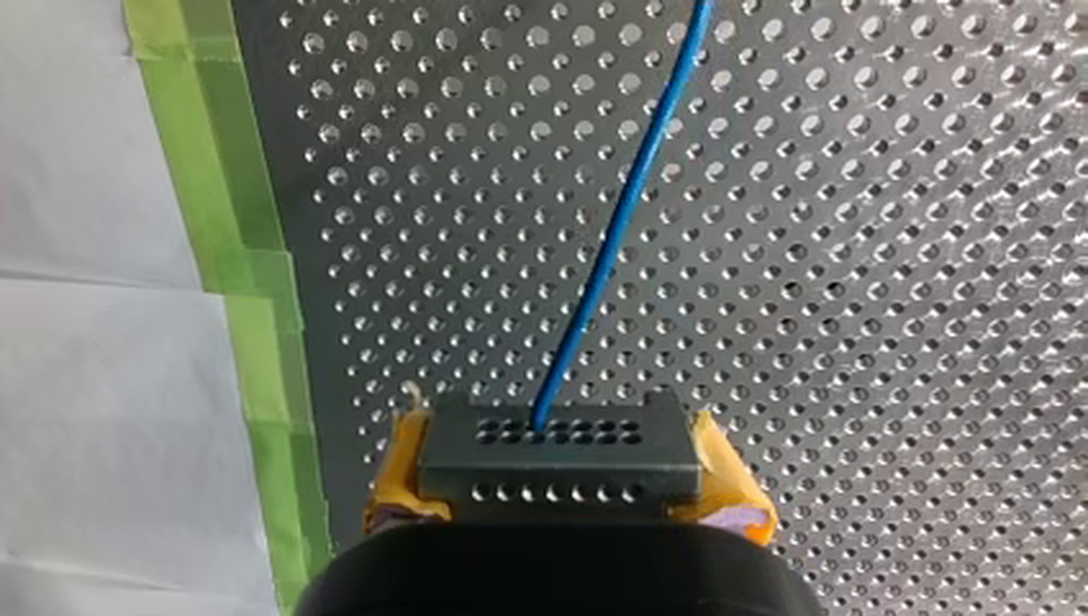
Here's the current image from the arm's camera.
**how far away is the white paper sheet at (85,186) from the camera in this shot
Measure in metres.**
0.390 m

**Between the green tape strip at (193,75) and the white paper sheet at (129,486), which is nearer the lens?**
The green tape strip

